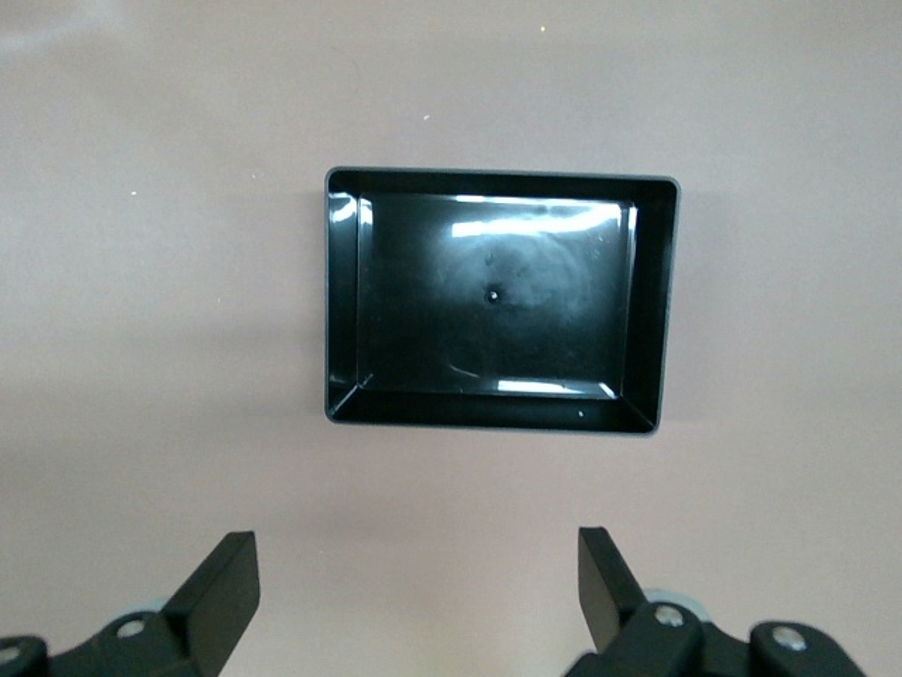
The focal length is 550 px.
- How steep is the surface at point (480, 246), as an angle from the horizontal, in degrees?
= 1
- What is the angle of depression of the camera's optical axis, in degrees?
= 81
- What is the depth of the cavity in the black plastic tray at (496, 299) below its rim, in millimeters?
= 63
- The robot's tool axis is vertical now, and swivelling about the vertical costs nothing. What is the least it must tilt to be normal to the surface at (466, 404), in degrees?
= 73
